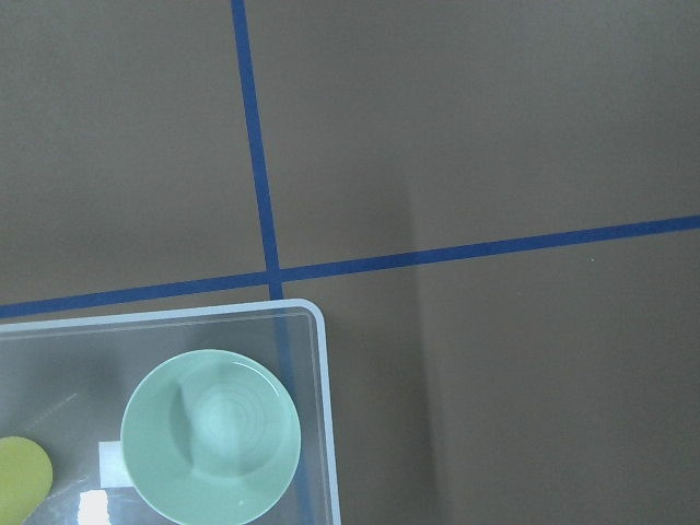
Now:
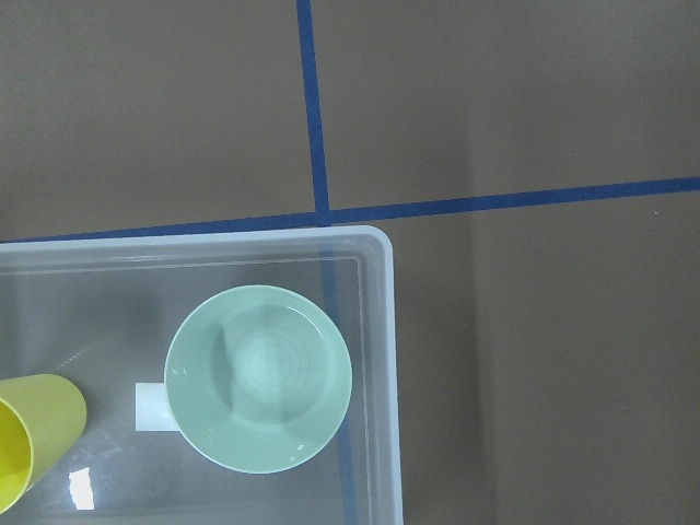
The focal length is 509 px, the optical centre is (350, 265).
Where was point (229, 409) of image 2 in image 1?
[189, 465]
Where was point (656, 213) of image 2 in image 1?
[593, 260]
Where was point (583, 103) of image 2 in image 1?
[518, 158]
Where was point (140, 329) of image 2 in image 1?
[102, 390]
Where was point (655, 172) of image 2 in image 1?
[590, 221]
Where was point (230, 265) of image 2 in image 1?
[186, 325]
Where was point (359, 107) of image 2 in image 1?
[304, 170]
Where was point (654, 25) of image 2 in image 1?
[583, 81]
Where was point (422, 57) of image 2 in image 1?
[363, 120]
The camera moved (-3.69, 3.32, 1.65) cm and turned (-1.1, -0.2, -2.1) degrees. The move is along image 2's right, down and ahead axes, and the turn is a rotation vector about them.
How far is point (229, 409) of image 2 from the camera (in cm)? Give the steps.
Same point in image 1: (189, 465)
Lens distortion: small
With the camera's turn undone = (189, 465) rotated by (1.1, 0.2, 2.1) degrees = (185, 448)
Disparity in x = 185 - 229 = -44 px
Pixels from centre = 185 - 350 = -165 px
Depth = (focal length × move right - pixels from centre × move ahead) / disparity = (509 × (-3.69) - (-165) × 1.65) / (-44) = (-1878.21 - (-272.25)) / (-44) = -1605.96 / (-44) = 36.5 cm
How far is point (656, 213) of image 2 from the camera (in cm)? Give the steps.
Same point in image 1: (593, 260)
Lens distortion: small
With the camera's turn undone = (593, 260) rotated by (1.1, 0.2, 2.1) degrees = (595, 259)
Disparity in x = 595 - 656 = -61 px
Pixels from centre = 595 - 350 = 245 px
Depth = (focal length × move right - pixels from centre × move ahead) / disparity = (509 × (-3.69) - 245 × 1.65) / (-61) = (-1878.21 - 404.25) / (-61) = -2282.46 / (-61) = 37.4 cm
